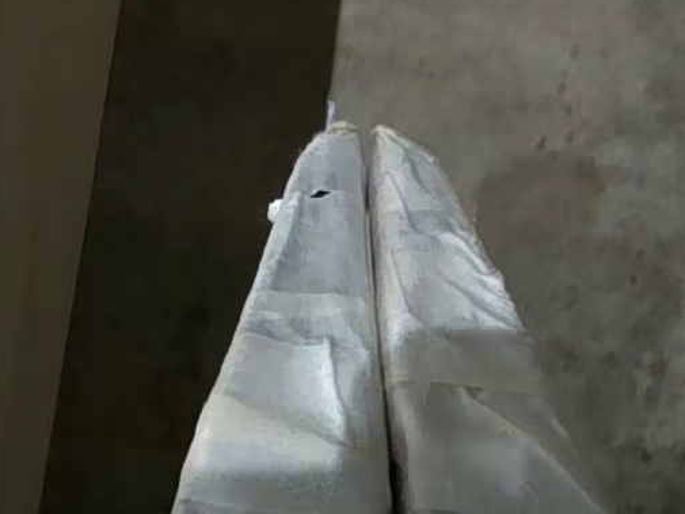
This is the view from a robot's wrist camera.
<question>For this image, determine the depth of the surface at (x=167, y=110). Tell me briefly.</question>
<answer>The surface at (x=167, y=110) sits about 603 mm away.</answer>
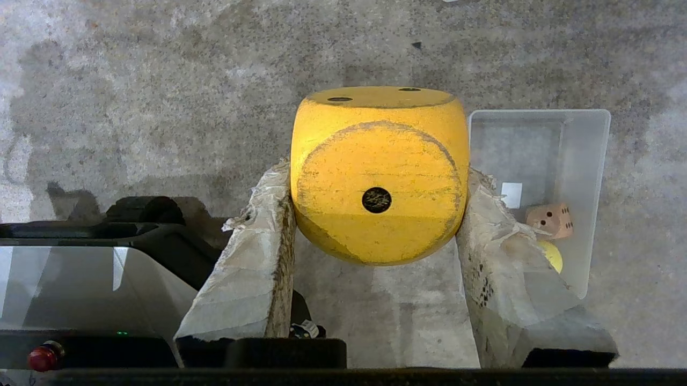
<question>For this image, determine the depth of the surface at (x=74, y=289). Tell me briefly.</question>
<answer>The surface at (x=74, y=289) sits about 331 mm away.</answer>
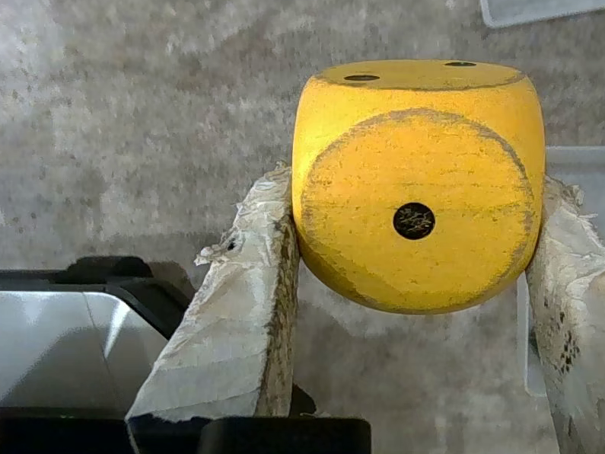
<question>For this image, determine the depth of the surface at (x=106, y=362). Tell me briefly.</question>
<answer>The surface at (x=106, y=362) sits about 394 mm away.</answer>
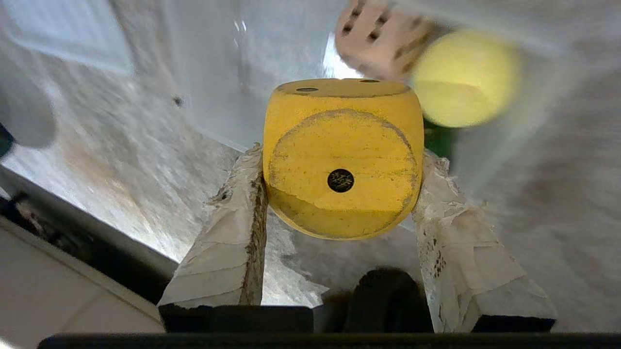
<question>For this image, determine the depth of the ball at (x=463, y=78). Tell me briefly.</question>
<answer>The ball at (x=463, y=78) sits about 214 mm away.</answer>
